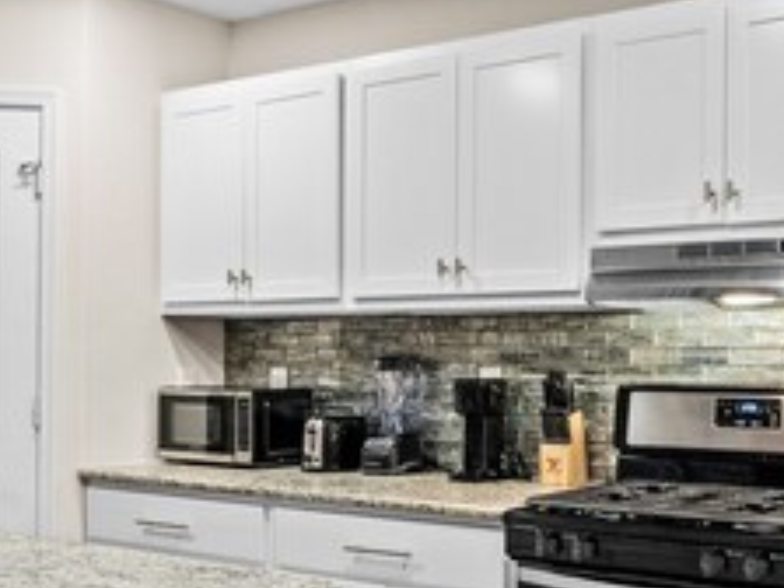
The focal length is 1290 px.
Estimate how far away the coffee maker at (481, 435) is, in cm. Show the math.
Edge pixels: (480, 376), (486, 481)
Real size ≈ 31.9 cm
Size in the image = √((486 - 480)² + (481 - 376)²) = 105 px
Distance from the camera = focal length × real size / size in the image = 1290 × 31.9 / 105 = 391.9 cm
